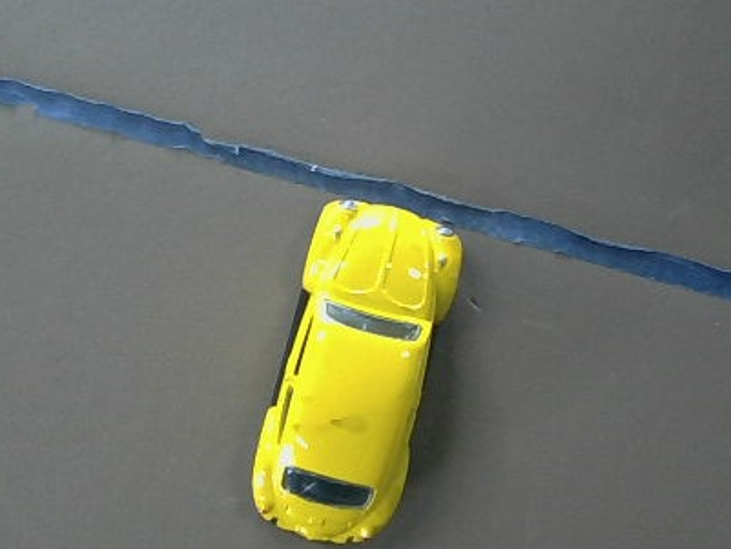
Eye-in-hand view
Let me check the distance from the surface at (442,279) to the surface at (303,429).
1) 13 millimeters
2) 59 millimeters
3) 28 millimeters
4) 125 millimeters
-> 2)
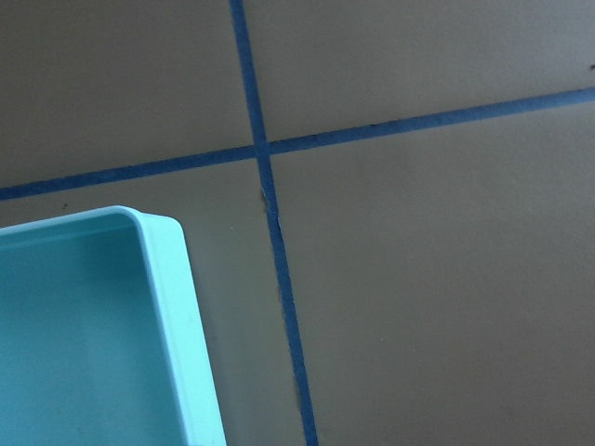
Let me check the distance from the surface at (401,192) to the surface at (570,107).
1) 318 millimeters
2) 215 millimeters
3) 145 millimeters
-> 3)
